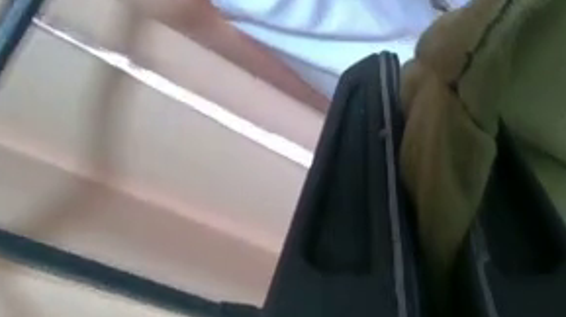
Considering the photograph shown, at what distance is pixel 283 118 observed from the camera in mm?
738

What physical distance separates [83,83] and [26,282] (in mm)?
218

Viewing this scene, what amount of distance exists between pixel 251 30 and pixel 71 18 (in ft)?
0.574

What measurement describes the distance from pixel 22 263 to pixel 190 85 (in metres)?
0.258

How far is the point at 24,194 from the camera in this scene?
672mm

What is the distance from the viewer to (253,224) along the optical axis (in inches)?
32.10

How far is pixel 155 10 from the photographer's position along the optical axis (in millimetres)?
671

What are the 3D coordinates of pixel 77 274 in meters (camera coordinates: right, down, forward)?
(-0.156, 0.088, 0.521)

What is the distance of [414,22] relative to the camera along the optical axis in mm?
637

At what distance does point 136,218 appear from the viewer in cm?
75.1

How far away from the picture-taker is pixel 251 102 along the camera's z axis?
2.347 feet

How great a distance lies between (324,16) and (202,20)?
0.153m

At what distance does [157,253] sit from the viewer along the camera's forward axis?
760 millimetres

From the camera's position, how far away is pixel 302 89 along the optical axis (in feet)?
2.488

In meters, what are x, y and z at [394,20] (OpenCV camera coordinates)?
(0.118, -0.146, 0.650)

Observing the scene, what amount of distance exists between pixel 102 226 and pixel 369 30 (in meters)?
0.359

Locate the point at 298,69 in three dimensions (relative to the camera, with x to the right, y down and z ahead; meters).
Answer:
(0.020, -0.104, 0.731)

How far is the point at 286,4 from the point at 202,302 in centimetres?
30.9
